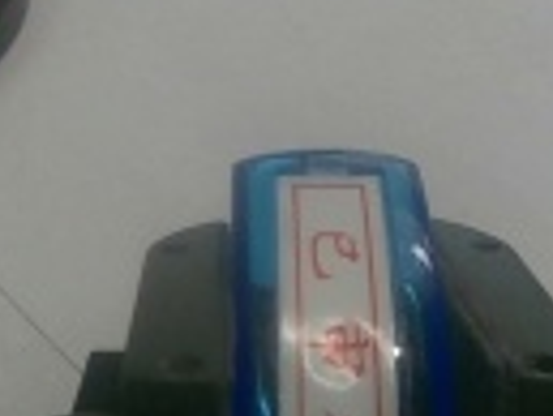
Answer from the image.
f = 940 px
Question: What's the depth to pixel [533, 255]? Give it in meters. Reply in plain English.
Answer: The distance between the lens and pixel [533, 255] is 0.185m.

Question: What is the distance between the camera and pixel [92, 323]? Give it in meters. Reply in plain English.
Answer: The estimated depth of pixel [92, 323] from the camera is 0.173m.

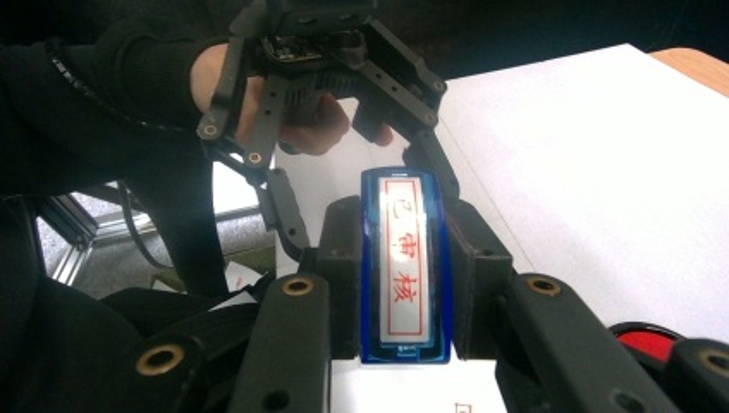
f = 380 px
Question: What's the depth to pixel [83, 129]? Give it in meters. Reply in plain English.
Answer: The distance between the lens and pixel [83, 129] is 0.273m.

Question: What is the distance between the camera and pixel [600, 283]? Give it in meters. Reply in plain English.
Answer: The estimated depth of pixel [600, 283] from the camera is 0.271m.

